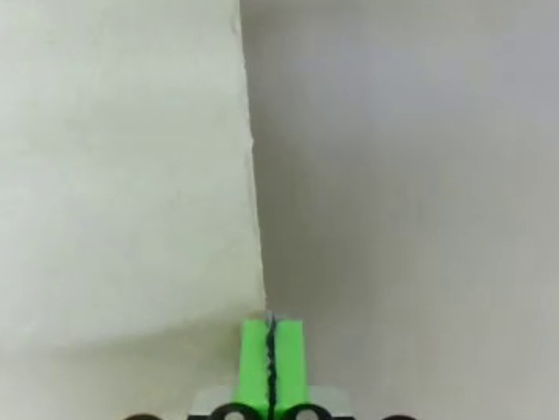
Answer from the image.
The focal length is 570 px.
Give an estimate of the distance between the spot at pixel x=506, y=238 and the spot at pixel x=290, y=204. In cm, please. No need to be exact.
Answer: around 9 centimeters
What's the range from the camera to the spot at pixel x=398, y=168? In cm, please. No need to be exact.
Answer: around 21 centimeters
What's the range from the camera to the spot at pixel x=199, y=311? In cm, please. No need to be exact.
Answer: around 14 centimeters
quick check: the spot at pixel x=110, y=168 or the spot at pixel x=353, y=19 closer to cam?
Answer: the spot at pixel x=110, y=168
I'm wondering how far the spot at pixel x=412, y=190 is from the spot at pixel x=398, y=168. In cm, please. No need to be exact.
Answer: around 1 centimeter
